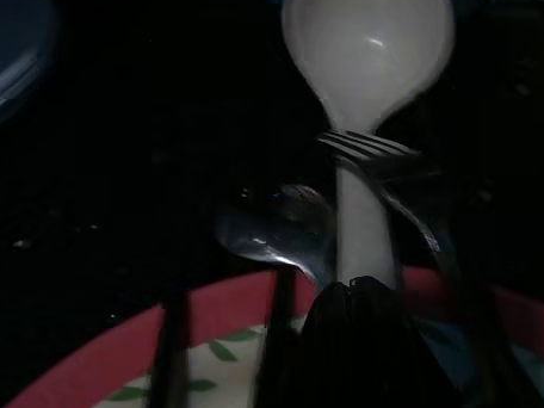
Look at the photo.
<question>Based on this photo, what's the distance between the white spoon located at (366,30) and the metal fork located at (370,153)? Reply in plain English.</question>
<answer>Going straight from the white spoon located at (366,30) to the metal fork located at (370,153) covers 7.4 centimeters.</answer>
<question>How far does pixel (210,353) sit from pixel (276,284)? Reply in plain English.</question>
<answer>The Euclidean distance from pixel (276,284) to pixel (210,353) measures 2.6 centimeters.</answer>
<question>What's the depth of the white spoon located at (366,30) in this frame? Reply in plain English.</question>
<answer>The white spoon located at (366,30) is at a depth of 19.4 centimeters.</answer>
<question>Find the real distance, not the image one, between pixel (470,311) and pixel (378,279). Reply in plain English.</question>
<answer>The distance of pixel (470,311) from pixel (378,279) is about 3.1 centimeters.</answer>
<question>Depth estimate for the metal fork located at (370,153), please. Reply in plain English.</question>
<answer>In this image, the depth of the metal fork located at (370,153) is roughly 14.3 centimeters.</answer>
